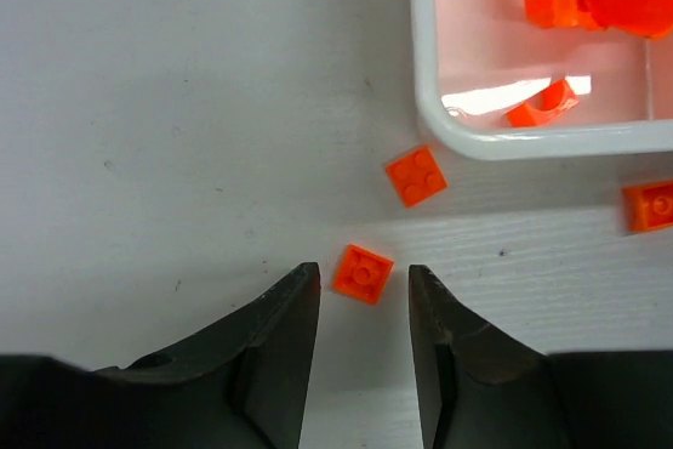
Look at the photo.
### Let's figure out how wide the orange lego at (363, 273) is. (Unit: centimetres) Just the number.
1.6

### How far do you reckon the orange lego at (363, 273) is from the red lego at (656, 204)? (Unit: centimetres) Just the number.
10.4

